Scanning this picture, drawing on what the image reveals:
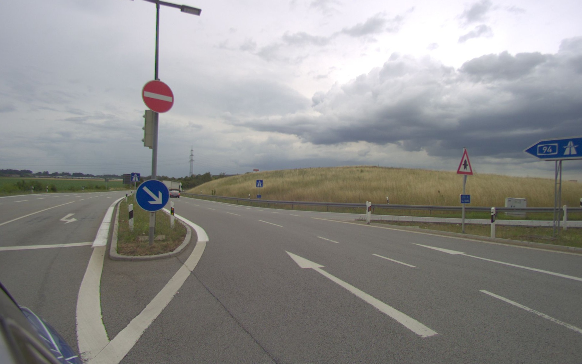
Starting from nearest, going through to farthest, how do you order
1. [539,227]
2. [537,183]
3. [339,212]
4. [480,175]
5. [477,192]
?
[539,227], [339,212], [477,192], [537,183], [480,175]

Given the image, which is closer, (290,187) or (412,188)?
(412,188)

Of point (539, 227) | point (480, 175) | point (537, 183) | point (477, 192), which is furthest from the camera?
point (480, 175)

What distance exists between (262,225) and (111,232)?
19.2ft

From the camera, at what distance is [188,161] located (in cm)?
724

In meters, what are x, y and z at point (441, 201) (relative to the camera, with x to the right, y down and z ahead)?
(13.30, 1.74, 25.97)

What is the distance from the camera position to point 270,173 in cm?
7485

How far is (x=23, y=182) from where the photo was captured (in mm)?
45769

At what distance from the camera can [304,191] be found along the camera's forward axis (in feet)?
129

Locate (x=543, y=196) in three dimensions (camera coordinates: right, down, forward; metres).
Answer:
(20.89, 1.25, 24.56)

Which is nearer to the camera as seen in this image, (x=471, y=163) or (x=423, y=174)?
(x=471, y=163)

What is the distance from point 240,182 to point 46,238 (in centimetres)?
5962

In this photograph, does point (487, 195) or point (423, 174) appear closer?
point (487, 195)

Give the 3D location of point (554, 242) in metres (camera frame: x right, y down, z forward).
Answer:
(7.77, 1.74, 8.77)

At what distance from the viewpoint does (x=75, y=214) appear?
16358 mm

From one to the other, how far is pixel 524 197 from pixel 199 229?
26467 millimetres

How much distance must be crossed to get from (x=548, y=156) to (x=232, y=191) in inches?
1819

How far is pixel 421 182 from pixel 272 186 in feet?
78.0

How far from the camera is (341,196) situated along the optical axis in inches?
1255

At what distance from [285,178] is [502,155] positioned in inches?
1940

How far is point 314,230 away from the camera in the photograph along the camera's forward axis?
11976 millimetres

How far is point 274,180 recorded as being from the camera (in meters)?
57.4

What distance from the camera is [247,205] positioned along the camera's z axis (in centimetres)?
3414
